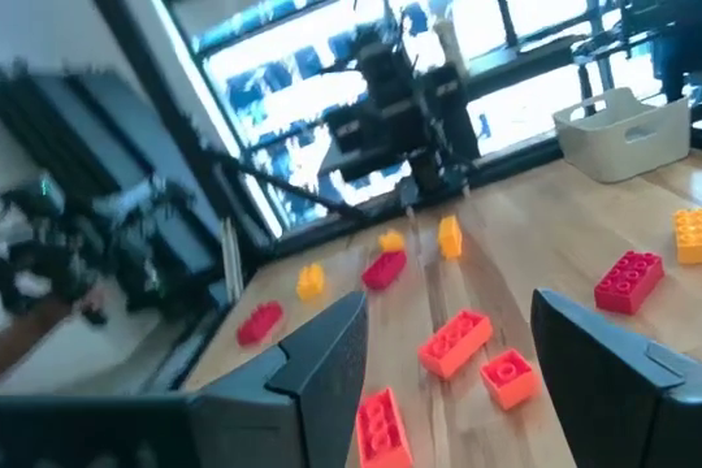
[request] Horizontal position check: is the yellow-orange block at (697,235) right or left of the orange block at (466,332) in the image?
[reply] right
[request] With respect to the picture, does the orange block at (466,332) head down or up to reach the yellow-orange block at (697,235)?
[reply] up
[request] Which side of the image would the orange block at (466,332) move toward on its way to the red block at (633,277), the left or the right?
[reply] right
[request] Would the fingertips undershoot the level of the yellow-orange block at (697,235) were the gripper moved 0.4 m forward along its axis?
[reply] No
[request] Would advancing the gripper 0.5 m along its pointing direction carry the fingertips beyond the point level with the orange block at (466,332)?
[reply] Yes
